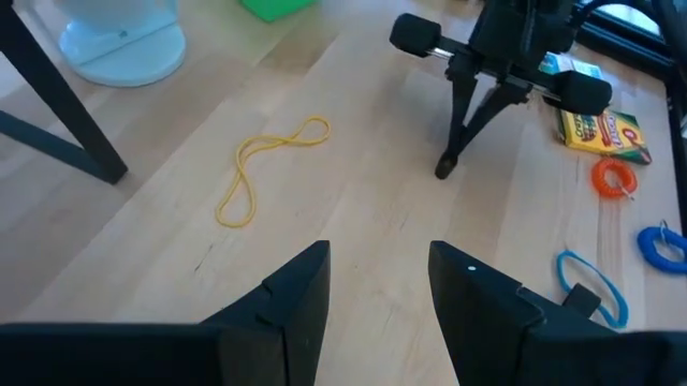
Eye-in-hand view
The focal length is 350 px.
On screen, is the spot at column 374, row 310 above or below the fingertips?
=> Below.
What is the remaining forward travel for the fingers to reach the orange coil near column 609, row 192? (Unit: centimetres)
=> About 24.0 centimetres.
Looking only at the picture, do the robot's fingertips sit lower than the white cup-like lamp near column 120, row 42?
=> Yes.
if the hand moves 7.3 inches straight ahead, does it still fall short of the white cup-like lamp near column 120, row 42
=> Yes.
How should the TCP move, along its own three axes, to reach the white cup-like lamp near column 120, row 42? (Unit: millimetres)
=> Left: 218 millimetres, then up: 81 millimetres, then forward: 247 millimetres.
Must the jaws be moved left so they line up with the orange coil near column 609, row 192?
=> No.
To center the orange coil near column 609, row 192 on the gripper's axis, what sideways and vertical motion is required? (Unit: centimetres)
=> Right: 26.0 centimetres, then down: 6.2 centimetres.
